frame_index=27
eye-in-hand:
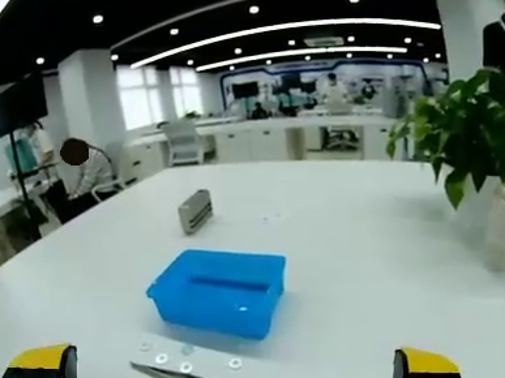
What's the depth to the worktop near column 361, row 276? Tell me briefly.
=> Depth: 39.2 centimeters.
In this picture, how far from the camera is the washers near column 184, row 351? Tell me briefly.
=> It's 28.8 centimeters away.
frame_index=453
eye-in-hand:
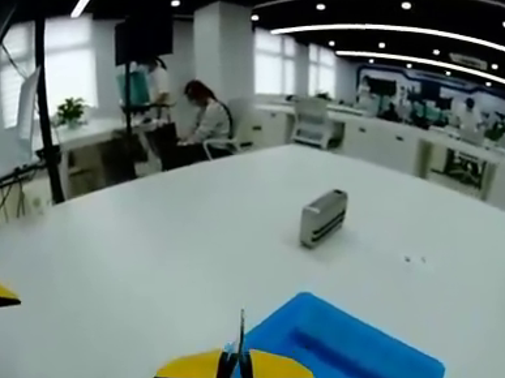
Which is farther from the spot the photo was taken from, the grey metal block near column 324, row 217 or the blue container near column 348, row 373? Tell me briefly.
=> The grey metal block is further.
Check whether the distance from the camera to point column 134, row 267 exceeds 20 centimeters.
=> Yes
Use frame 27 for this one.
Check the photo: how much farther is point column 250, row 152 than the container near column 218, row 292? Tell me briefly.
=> 253.7 centimeters more distance.
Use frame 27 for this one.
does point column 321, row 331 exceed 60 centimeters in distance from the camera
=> No
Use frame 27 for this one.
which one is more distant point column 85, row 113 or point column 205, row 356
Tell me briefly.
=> Point column 85, row 113, by depth.
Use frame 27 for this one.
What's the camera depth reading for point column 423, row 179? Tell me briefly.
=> It's roughly 78.4 centimeters from the lens.
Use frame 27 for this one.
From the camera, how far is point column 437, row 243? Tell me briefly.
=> I'd say 43.9 centimeters.
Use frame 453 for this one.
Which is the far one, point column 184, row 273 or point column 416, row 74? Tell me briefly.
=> I think point column 416, row 74.
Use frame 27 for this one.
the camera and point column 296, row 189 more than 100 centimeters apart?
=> No
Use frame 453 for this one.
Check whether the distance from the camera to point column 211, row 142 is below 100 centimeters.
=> No
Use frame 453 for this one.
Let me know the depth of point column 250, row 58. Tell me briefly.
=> The depth is 417.3 centimeters.
